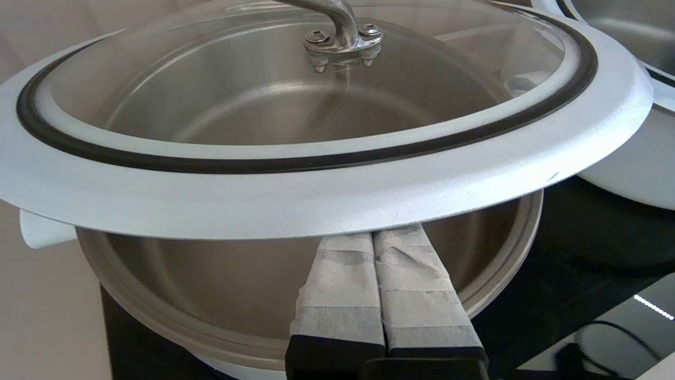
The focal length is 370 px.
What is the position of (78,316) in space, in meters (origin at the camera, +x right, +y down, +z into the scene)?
(-0.207, 0.101, 0.289)

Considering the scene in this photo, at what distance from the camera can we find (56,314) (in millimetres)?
289

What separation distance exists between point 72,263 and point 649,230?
1.781 feet

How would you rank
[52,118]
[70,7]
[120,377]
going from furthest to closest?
[70,7] → [120,377] → [52,118]

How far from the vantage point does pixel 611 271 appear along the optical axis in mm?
335

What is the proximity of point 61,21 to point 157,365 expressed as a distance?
0.329 m

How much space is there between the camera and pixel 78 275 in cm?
30.9

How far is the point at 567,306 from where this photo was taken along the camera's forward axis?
31.4 cm

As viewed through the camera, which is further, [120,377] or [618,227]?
[618,227]

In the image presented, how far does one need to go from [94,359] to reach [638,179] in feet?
1.635

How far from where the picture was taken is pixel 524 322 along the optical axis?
30.3cm

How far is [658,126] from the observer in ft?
1.035

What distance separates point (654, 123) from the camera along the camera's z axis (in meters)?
0.315

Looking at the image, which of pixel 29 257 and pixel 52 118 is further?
pixel 29 257

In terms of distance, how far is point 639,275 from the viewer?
1.095 ft

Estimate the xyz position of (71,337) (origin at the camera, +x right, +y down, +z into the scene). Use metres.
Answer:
(-0.205, 0.114, 0.279)

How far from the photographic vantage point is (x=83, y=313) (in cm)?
29.1

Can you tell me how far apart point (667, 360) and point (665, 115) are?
0.652ft

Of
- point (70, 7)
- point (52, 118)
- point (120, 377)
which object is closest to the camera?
point (52, 118)

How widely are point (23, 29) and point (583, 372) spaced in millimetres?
564

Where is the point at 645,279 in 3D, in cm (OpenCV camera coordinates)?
(28.0, 8.1, 33.1)

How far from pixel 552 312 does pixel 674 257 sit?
0.481 ft
